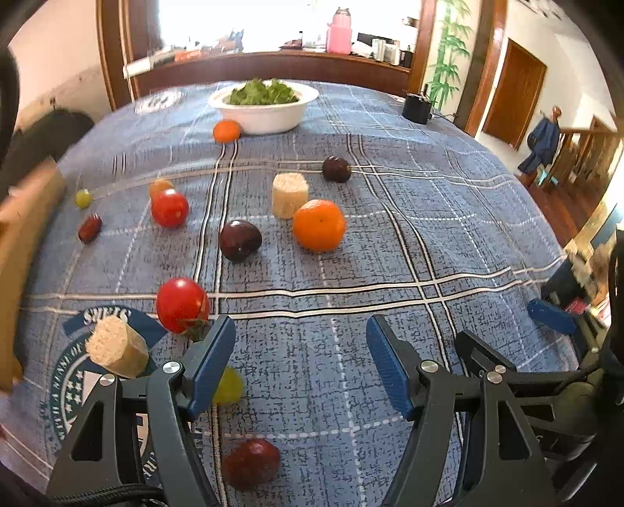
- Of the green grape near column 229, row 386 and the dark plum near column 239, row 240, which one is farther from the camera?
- The dark plum
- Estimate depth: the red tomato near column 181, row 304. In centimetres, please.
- 12.4 centimetres
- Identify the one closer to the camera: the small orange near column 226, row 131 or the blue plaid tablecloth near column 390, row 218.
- The blue plaid tablecloth
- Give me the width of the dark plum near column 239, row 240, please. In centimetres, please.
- 3.1 centimetres
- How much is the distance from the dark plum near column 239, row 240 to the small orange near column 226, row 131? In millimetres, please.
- 178 millimetres
